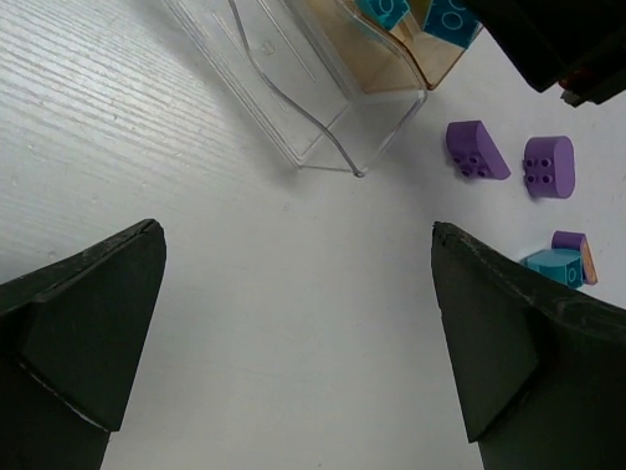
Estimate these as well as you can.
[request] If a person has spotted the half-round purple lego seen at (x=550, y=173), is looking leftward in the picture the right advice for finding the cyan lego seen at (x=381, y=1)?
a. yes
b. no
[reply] a
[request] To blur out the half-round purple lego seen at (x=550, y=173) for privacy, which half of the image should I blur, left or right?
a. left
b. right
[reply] b
